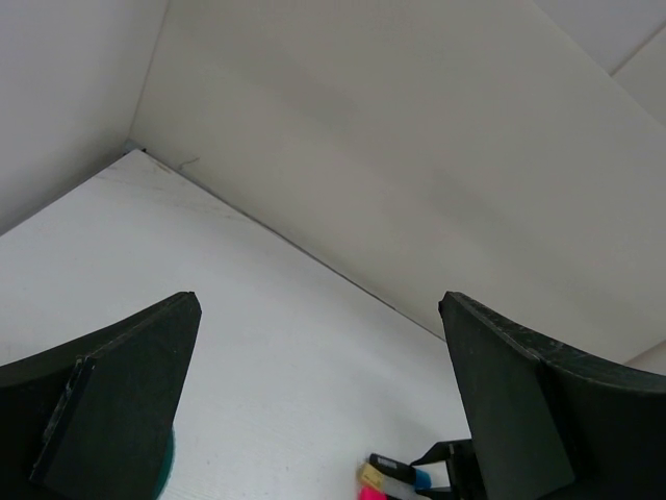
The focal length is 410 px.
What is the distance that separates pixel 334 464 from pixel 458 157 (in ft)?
1.72

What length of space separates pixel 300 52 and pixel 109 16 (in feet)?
0.88

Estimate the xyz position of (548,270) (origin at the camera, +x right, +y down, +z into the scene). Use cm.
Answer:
(42.7, 2.9, 81.1)

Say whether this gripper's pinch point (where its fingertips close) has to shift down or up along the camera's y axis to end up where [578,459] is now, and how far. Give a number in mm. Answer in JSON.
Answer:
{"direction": "down", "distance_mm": 18}

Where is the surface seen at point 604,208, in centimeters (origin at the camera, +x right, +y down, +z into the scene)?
(48.5, -8.5, 72.9)

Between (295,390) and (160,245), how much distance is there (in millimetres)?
289

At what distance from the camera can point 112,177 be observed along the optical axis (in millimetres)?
639

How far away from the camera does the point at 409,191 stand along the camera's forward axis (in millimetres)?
752

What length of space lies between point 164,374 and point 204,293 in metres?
0.49

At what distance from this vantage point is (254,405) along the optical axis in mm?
512

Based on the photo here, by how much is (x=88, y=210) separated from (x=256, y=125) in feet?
1.00

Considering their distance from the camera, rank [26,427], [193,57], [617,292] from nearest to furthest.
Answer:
[26,427], [193,57], [617,292]

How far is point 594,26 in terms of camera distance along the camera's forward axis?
62.2 cm

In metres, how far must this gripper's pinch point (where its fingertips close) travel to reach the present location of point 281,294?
0.55

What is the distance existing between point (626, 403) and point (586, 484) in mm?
23

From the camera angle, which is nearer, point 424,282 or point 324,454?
point 324,454

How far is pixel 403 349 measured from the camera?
0.79 m

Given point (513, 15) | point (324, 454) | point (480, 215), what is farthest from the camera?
point (480, 215)

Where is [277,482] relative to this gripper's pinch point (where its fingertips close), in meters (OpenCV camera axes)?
(-0.061, 0.242, 0.311)

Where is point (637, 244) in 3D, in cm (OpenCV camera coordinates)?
(56.9, -2.2, 76.0)

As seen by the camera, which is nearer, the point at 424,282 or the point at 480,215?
the point at 480,215

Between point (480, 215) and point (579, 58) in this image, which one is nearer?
point (579, 58)

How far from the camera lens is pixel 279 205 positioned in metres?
0.80

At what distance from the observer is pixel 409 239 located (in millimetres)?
808

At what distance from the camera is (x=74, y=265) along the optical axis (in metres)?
0.50

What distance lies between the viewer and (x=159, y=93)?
703 millimetres

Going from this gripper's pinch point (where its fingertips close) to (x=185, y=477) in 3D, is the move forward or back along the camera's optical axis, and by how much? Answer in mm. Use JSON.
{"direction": "forward", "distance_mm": 259}
